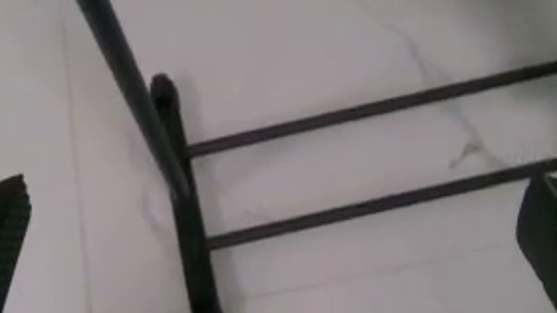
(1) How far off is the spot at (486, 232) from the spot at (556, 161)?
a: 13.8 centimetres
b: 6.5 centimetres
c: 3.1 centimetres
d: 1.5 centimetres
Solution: a
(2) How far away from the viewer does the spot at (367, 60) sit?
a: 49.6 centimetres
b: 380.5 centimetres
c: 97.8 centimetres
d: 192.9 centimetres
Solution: c
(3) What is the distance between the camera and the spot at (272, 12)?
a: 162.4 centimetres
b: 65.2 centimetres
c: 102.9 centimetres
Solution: c
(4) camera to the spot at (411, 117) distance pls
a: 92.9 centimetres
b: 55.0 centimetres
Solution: a
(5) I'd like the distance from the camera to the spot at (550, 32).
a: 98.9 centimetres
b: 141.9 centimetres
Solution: a
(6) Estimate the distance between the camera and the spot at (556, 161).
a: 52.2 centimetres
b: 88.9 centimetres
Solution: b
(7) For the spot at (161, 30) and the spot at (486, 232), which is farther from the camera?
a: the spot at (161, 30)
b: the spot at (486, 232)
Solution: a
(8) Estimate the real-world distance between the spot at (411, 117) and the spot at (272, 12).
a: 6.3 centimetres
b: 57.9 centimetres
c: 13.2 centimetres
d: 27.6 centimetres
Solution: d
